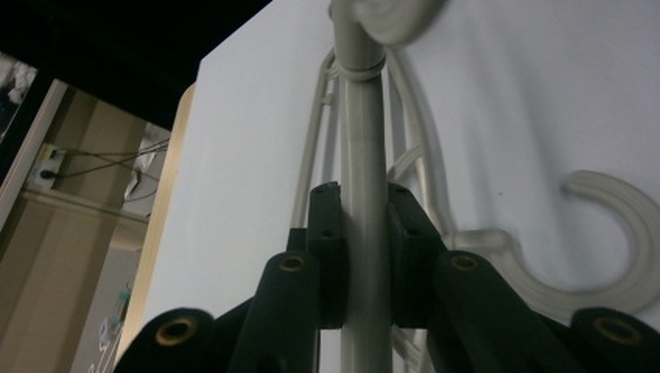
(1) Estimate depth: the surface at [506, 98]. (Unit: cm) Answer in a sentence.
Solution: In this image, the depth of the surface at [506, 98] is roughly 19.4 cm.
(2) How far is the surface at [492, 41] from me, looking through this camera (cm)? Answer in a sentence.
Solution: The camera is separated from the surface at [492, 41] by 21.3 cm.
(3) From this vantage point, how far off is the surface at [366, 132] (cm)? Answer in a sentence.
Solution: The surface at [366, 132] is at a depth of 9.7 cm.
(4) What is the depth value of the surface at [133, 148] (cm)? Answer in a sentence.
Solution: In this image, the depth of the surface at [133, 148] is roughly 154.9 cm.
(5) Please tell me the depth of the surface at [16, 289] as seen from the camera. (Unit: cm) Answer in a sentence.
Solution: In camera coordinates, the surface at [16, 289] has a depth of 116.9 cm.
(6) What's the depth of the surface at [55, 286] in this frame (cm)? Answer in a sentence.
Solution: The range from the camera to the surface at [55, 286] is 125.3 cm.
